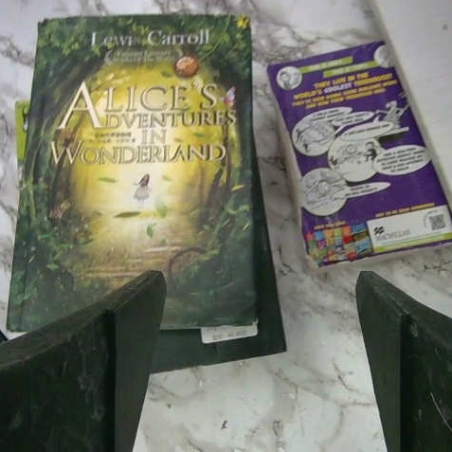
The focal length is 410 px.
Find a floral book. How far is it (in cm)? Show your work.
Location: (141, 189)
Edges: (22, 174), (255, 171)
Apparent size = sqrt((255 - 22)**2 + (174 - 171)**2) = 233 px
Physical size ~ 15.1 cm
Depth = focal length * physical size / apparent size = 410 * 15.1 / 233 = 26.6 cm
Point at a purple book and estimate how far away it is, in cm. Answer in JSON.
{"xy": [370, 200], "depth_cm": 35.0}
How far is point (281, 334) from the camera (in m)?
0.26
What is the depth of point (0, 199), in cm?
44.0
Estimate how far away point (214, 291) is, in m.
0.25
